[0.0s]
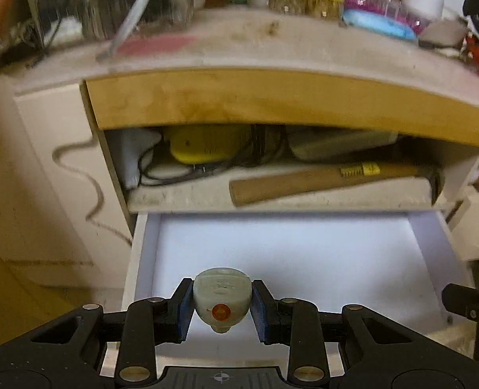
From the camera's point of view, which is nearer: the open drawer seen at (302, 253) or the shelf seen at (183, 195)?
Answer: the shelf
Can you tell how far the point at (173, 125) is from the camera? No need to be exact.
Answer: 329 millimeters
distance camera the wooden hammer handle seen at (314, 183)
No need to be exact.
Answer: 338 millimeters
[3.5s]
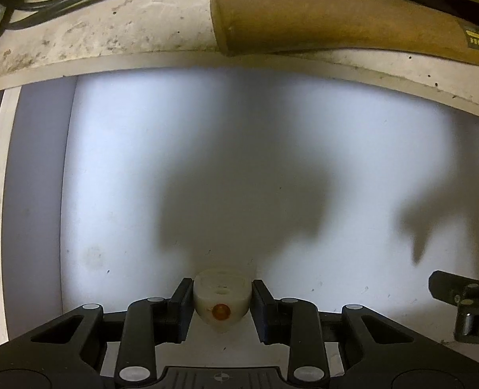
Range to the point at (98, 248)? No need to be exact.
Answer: 169 millimeters
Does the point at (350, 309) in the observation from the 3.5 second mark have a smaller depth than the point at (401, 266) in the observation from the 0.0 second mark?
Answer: yep
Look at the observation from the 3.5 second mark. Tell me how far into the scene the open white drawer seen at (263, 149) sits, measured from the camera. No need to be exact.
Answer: 194 millimeters
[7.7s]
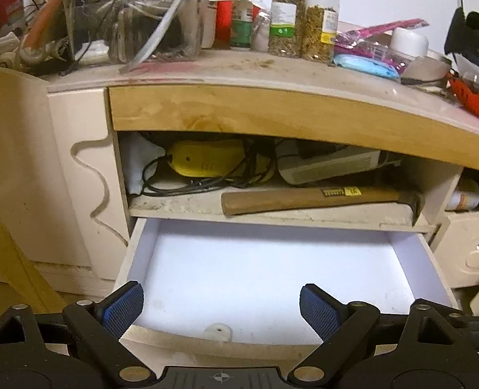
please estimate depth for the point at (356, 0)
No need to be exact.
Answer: 530 millimeters
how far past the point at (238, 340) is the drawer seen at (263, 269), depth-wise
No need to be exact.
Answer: 94 millimeters
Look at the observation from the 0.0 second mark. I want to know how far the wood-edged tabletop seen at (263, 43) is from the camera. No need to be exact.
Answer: 237 millimeters
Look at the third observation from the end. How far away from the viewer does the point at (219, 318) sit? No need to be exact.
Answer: 124 millimeters
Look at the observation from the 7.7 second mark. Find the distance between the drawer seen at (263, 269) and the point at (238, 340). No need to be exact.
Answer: 119 millimeters
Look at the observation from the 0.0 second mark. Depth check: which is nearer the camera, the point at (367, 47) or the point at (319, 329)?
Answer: the point at (319, 329)
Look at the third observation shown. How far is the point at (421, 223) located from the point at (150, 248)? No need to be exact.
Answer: 406 millimeters
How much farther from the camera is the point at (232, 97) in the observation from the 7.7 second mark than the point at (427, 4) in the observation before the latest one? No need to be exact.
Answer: 142 millimeters
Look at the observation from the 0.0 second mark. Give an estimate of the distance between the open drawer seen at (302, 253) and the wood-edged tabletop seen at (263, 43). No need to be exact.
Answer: 270 millimeters
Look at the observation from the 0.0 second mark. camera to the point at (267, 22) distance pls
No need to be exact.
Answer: 313 millimeters
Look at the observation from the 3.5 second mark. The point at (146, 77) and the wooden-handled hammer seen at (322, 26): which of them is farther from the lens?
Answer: the point at (146, 77)
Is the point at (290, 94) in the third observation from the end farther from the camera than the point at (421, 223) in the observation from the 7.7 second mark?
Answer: nope
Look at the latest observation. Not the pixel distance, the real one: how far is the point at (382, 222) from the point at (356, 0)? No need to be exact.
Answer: 511 millimeters
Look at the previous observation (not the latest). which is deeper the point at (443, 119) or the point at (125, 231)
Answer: the point at (443, 119)
